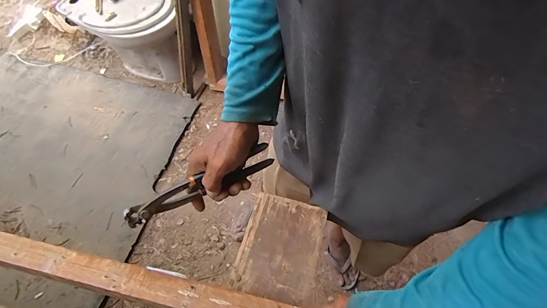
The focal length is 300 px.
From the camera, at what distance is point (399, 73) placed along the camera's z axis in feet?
0.71

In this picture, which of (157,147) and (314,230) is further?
(157,147)

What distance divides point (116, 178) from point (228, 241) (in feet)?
2.04

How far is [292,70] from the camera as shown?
386 millimetres

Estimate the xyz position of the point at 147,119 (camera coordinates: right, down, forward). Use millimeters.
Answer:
(-632, -176, 1495)

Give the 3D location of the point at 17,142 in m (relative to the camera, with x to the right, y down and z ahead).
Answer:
(-1.311, -0.059, 1.521)

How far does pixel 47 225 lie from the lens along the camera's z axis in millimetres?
1315

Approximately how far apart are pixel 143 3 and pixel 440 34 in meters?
1.48

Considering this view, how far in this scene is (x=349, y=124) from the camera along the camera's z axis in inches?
11.93

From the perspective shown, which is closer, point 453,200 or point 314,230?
point 453,200

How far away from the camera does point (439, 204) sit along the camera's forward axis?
319 millimetres

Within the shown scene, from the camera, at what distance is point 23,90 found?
1.73 metres

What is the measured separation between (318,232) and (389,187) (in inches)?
7.72

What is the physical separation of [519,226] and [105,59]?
6.724ft

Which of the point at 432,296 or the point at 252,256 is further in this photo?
the point at 252,256

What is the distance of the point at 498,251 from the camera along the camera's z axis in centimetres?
27.5

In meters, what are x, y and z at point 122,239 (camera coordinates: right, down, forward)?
(-0.628, 0.356, 1.233)

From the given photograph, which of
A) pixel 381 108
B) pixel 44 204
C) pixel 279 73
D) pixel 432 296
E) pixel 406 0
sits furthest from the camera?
pixel 44 204

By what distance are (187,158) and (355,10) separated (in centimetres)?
132.2

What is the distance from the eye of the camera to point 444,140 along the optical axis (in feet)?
0.80

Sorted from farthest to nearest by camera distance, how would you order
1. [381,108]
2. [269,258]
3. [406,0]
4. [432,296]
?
[269,258] → [432,296] → [381,108] → [406,0]

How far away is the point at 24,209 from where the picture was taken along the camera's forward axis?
1.35 m

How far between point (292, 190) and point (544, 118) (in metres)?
0.51
